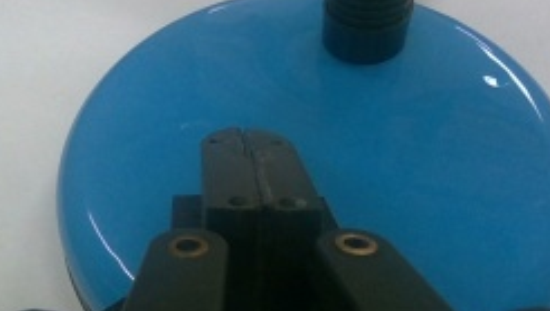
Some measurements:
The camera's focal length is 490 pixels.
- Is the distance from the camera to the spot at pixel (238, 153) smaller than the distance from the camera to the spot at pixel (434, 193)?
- yes
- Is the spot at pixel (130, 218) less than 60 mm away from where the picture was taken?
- no
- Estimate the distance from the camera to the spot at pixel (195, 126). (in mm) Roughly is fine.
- Looks like 131 mm.
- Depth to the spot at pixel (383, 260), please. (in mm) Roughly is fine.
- Approximately 72 mm.
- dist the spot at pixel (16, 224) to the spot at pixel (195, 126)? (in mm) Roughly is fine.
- The distance is about 65 mm.
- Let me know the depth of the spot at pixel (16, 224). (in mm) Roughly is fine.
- 140 mm.
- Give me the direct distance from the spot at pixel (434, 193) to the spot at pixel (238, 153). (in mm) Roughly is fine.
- approx 50 mm
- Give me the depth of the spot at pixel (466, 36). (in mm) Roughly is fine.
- The spot at pixel (466, 36) sits about 152 mm away.
